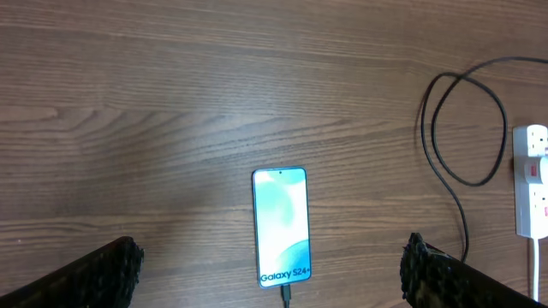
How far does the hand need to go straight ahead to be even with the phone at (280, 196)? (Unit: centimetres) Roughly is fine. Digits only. 24
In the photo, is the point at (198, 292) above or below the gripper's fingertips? below
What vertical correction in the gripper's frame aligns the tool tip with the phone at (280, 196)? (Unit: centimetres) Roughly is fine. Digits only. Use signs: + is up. -14
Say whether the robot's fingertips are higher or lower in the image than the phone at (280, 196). lower
